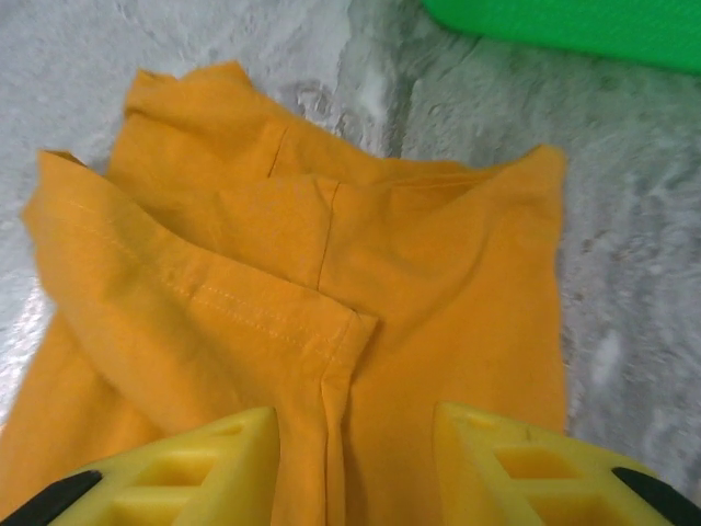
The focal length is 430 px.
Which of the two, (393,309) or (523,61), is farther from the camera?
(523,61)

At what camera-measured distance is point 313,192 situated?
0.197 m

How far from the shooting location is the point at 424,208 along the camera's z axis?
21.5 cm

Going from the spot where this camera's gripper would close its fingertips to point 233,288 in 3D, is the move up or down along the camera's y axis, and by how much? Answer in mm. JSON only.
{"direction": "up", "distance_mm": 25}

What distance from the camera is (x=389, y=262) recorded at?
19.5 centimetres

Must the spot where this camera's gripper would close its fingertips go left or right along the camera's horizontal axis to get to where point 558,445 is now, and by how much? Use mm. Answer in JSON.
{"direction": "right", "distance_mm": 33}

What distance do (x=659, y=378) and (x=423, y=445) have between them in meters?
0.145

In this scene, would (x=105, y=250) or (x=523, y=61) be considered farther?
(x=523, y=61)

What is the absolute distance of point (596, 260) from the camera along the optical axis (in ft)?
0.797

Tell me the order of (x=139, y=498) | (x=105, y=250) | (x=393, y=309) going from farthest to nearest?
(x=393, y=309), (x=105, y=250), (x=139, y=498)

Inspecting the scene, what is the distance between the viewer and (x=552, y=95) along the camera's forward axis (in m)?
0.285

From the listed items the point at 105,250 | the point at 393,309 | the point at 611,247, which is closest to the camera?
the point at 105,250

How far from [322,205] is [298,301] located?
0.157 ft

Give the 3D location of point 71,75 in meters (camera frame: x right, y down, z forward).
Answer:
(-0.145, -0.097, 0.218)

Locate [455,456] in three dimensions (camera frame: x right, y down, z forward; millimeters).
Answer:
(18, 34, 76)

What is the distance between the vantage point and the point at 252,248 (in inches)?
7.45

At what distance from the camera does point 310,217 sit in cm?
19.4

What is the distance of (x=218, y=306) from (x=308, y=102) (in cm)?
13.4

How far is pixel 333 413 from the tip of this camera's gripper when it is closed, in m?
0.079

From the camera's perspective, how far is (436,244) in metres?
0.203

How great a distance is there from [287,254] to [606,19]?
9.83 inches

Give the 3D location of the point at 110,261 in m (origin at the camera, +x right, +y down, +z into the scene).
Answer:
(-0.085, -0.001, 0.150)

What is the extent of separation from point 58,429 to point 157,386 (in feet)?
0.146

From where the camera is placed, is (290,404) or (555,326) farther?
(555,326)

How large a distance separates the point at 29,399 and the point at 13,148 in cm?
12.0

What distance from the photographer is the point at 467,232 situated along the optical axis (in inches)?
8.07

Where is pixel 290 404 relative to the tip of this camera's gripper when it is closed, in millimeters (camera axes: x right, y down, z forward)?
(-25, 20, 74)
